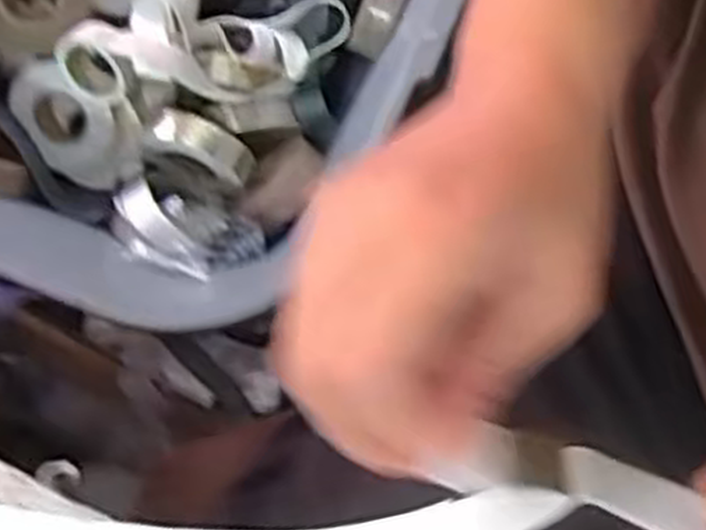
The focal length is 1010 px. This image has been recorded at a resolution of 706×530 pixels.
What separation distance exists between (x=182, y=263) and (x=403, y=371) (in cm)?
50.6

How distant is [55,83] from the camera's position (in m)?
0.78

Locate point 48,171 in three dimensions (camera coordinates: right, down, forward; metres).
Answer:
(-0.222, -0.070, 0.782)

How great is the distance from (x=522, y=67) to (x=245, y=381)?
0.84 meters

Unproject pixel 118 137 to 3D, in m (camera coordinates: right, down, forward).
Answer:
(-0.168, -0.093, 0.765)

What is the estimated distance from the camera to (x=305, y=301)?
0.858 feet

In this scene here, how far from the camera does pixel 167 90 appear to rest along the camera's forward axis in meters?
0.73

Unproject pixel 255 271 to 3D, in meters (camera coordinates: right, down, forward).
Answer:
(-0.065, 0.005, 0.713)

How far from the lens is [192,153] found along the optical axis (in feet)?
2.47

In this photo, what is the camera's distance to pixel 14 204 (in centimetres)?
76.4

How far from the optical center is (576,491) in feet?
0.89

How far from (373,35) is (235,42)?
104 mm

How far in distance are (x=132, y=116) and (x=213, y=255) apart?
11.9 centimetres

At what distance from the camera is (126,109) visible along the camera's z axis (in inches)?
29.81

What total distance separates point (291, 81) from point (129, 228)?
15.8 cm

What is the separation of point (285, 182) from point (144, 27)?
0.472 ft

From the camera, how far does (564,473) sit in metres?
0.28

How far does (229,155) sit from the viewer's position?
0.76 metres
